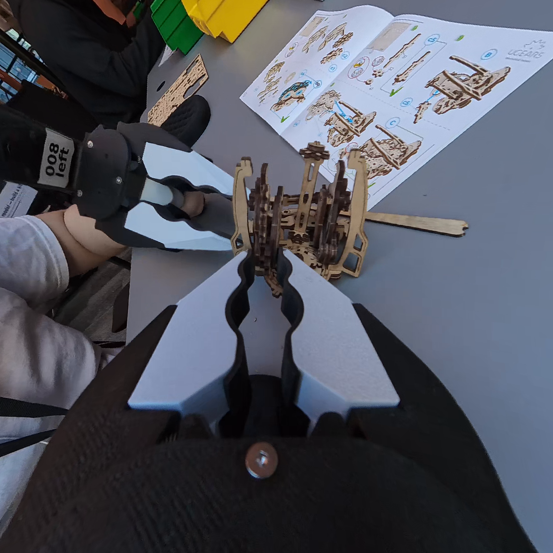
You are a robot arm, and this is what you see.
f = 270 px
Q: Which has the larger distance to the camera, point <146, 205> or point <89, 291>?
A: point <89, 291>
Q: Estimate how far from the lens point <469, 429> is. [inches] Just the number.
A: 2.4
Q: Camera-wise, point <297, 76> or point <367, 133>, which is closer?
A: point <367, 133>
